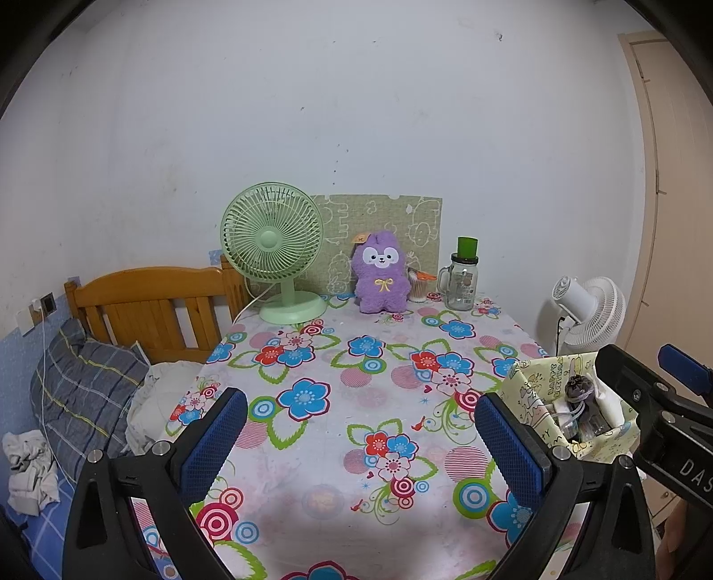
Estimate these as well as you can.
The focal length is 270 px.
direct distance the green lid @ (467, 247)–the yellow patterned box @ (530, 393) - 45.6 cm
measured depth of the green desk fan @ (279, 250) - 52.1 cm
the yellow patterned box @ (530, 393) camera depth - 25.8 cm
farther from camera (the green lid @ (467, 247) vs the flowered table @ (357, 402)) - the green lid
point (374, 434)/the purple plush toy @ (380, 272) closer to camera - point (374, 434)
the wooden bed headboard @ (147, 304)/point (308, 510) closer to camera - point (308, 510)
